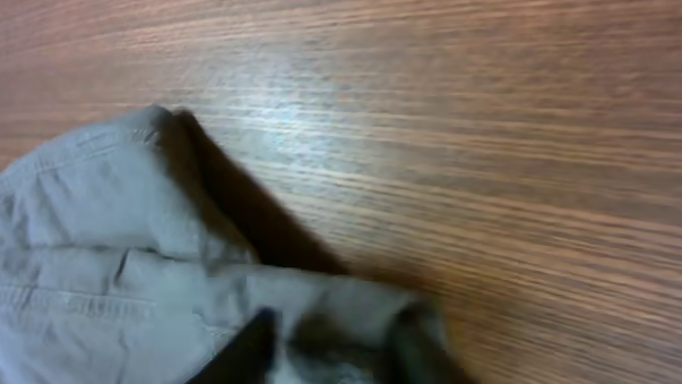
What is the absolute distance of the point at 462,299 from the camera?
0.128 m

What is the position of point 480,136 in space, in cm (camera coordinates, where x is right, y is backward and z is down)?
(4.6, -12.2, -1.8)

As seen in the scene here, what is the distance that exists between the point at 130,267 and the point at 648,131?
0.224m

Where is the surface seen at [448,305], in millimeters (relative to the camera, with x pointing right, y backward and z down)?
(38, -130, 40)

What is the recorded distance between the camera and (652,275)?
0.340 ft

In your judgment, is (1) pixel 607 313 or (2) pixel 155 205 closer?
(1) pixel 607 313

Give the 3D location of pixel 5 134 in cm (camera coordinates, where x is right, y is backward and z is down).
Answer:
(-26.5, -28.1, -4.6)

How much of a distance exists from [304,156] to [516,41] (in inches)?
3.41

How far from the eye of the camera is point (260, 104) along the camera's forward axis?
163 mm

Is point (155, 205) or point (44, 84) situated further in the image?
point (44, 84)

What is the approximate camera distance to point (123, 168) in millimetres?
187

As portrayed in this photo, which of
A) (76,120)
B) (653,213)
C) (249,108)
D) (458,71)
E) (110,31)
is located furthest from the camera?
(76,120)

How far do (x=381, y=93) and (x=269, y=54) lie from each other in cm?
5.6

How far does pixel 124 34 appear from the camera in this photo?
0.205 meters

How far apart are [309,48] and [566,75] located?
93 millimetres

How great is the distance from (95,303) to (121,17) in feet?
0.545

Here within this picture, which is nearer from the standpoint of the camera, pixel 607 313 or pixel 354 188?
pixel 607 313

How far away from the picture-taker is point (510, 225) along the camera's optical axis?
120mm

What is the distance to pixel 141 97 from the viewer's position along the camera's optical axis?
201 mm

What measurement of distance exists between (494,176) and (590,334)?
0.055 meters

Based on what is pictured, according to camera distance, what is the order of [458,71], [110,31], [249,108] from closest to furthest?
[458,71] < [249,108] < [110,31]

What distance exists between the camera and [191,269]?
0.543 ft

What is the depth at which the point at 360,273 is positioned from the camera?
14.6cm
